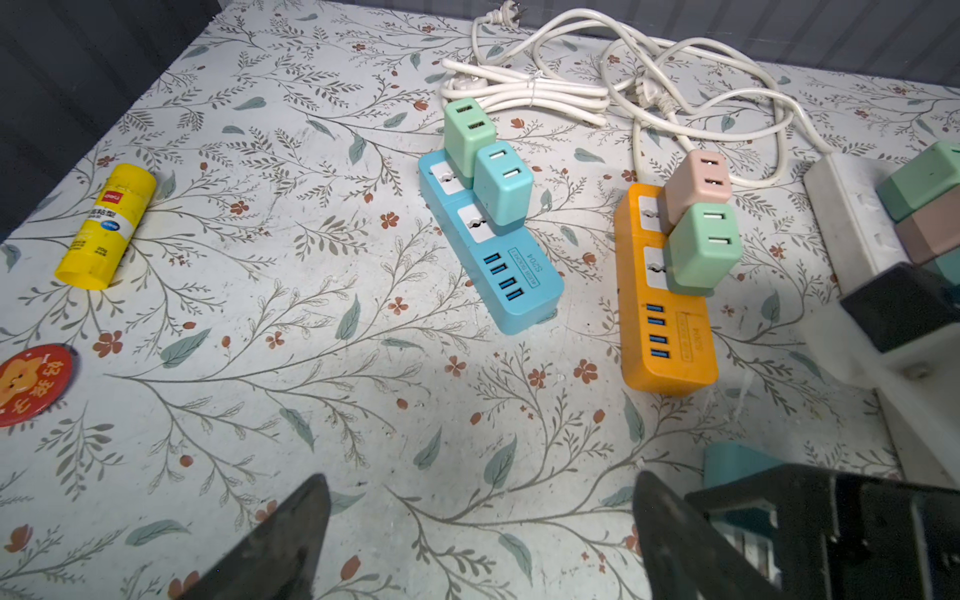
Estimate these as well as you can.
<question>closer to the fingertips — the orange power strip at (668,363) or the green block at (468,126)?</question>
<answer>orange power strip</answer>
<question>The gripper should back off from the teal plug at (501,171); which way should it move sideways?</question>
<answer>left</answer>
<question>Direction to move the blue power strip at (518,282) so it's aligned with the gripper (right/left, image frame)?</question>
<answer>left</answer>
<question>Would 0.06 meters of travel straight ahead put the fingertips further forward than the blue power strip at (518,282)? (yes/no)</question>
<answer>no</answer>
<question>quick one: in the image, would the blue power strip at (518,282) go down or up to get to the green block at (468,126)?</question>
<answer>up</answer>
